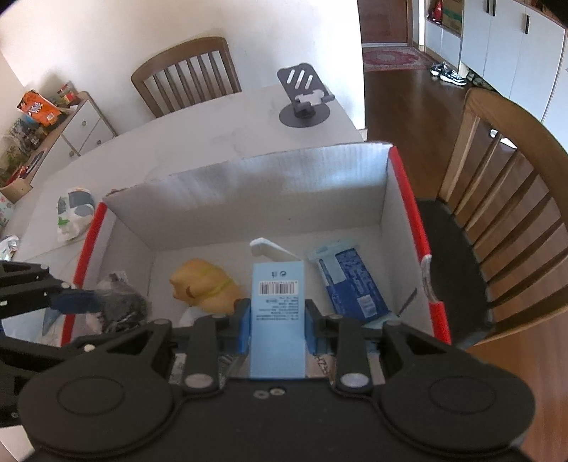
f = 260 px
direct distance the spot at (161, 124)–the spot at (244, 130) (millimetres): 225
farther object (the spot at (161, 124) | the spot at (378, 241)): spot at (161, 124)
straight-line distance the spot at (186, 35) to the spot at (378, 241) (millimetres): 1119
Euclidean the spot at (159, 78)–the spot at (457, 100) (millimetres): 2000
